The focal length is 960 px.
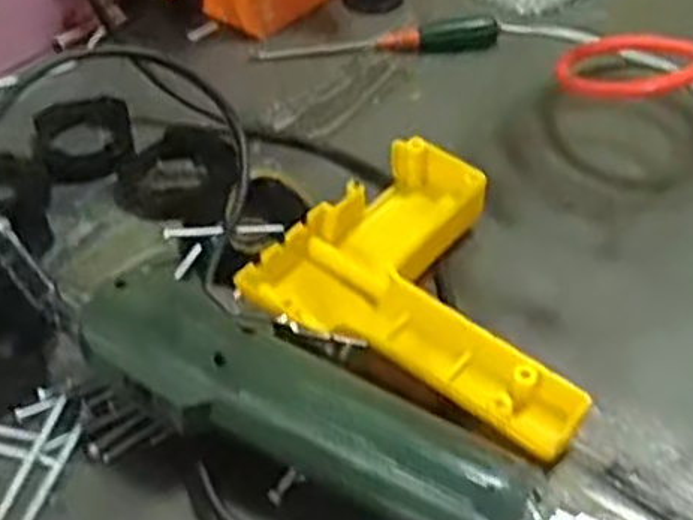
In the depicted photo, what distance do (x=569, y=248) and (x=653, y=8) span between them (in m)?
0.219

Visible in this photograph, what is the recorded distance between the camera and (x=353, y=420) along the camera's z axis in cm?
34.1

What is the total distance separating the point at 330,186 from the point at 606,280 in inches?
5.78

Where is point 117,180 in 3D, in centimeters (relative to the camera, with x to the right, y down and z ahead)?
(-11.5, -4.0, 48.8)

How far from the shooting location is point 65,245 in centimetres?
46.3

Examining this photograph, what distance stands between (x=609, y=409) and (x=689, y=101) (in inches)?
9.11

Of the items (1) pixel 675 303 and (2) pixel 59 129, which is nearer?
(1) pixel 675 303

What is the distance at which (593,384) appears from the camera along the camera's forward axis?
395 millimetres

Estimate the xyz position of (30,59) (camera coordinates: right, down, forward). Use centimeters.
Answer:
(-18.8, -12.0, 58.2)

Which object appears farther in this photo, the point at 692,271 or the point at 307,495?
the point at 692,271

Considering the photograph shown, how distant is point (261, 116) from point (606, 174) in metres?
0.190

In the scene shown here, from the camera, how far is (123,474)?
372mm

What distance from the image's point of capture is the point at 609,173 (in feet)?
1.619

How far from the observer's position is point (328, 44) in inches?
22.86

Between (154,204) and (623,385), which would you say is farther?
(154,204)

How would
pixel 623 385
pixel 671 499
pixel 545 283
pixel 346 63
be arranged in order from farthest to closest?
pixel 346 63, pixel 545 283, pixel 623 385, pixel 671 499

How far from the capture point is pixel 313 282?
432 millimetres

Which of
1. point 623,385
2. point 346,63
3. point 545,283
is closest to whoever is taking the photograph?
point 623,385

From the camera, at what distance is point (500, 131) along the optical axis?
20.46 inches

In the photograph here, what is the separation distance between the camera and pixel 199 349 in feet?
1.170

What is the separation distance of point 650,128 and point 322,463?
287 mm

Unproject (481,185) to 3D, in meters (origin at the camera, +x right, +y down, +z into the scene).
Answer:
(0.062, -0.035, 0.440)

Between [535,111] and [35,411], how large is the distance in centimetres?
30.4
